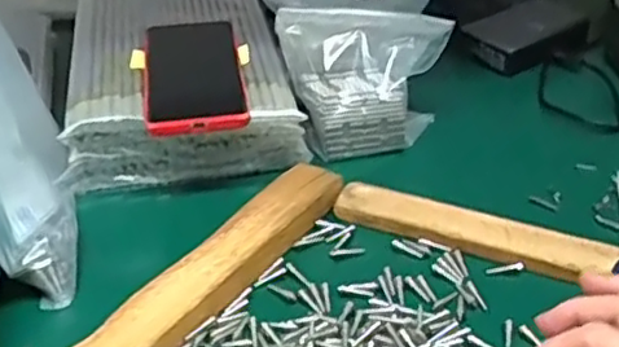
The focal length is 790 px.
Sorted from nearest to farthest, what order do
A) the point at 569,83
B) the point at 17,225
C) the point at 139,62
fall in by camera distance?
the point at 17,225 < the point at 139,62 < the point at 569,83

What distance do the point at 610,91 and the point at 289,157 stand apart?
12.84 inches

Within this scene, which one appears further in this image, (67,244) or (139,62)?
(139,62)

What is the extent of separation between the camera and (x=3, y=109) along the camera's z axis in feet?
1.789

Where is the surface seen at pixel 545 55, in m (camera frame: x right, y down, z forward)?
(0.242, -0.121, 0.804)

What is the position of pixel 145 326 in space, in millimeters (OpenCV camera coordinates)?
(-98, 92, 478)

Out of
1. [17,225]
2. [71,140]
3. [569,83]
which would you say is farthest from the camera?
[569,83]

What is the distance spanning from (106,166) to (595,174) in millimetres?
393

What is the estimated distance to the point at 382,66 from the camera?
2.170 ft

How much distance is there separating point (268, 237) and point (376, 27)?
0.684ft

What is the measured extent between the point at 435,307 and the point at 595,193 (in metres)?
0.193

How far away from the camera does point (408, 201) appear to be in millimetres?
595

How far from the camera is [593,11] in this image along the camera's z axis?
0.885 m

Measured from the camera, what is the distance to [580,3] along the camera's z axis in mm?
905

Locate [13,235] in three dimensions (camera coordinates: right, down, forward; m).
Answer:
(-0.192, 0.040, 0.519)

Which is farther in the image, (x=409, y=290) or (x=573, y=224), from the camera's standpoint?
(x=573, y=224)

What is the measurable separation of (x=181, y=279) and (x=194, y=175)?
0.145 m

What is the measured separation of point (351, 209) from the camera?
0.597 metres

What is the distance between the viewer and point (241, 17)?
0.731 meters

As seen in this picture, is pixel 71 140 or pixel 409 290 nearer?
pixel 409 290

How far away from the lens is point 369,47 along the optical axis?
0.656m

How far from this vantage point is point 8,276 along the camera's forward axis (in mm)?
512

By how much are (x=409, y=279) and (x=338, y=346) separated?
0.083 m
